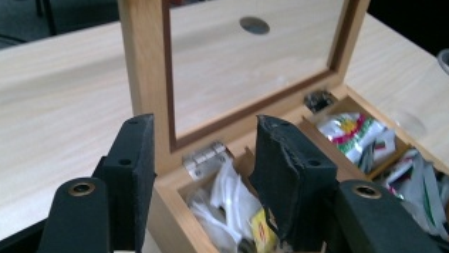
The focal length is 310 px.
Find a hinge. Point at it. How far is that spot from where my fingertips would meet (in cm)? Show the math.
Where the fingertips would meet: pixel (206, 145), depth ≈ 11.4 cm
Hinge: pixel (202, 162), depth ≈ 22.6 cm
Forward = object depth - fingertip depth = 22.6 - 11.4 = 11.2 cm
Right of the fingertips ≈ 0.7 cm
Down from the fingertips ≈ 2.0 cm
Straight-line distance = sqrt(forward^2 + right^2 + down^2) = sqrt(11.2^2 + 0.7^2 + 2.0^2) = 11.4 cm
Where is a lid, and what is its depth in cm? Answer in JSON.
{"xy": [219, 26], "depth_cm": 20.1}
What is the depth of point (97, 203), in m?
0.07
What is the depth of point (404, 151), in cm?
26.4
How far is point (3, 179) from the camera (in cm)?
27.2
